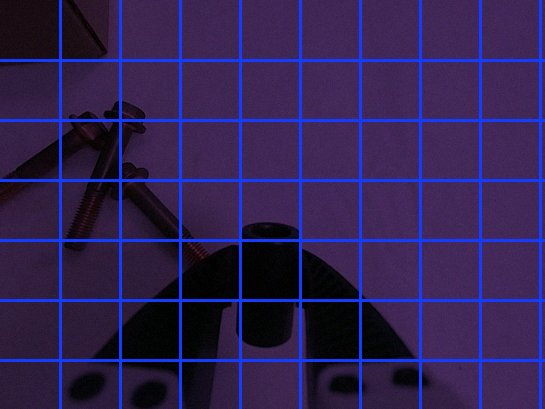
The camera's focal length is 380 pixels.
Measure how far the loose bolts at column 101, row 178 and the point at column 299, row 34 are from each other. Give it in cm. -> 13.1
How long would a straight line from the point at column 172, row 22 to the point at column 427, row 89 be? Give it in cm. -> 14.7
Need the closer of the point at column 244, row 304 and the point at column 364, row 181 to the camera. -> point at column 244, row 304
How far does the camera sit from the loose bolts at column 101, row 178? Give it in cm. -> 18.4
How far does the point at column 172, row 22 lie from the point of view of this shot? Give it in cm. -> 21.9
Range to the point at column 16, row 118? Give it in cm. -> 20.5
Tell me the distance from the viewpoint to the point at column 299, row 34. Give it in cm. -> 21.6
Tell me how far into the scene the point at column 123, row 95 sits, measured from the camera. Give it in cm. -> 20.8
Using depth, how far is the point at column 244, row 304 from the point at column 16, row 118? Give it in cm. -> 16.8
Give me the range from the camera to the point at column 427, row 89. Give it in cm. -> 20.7
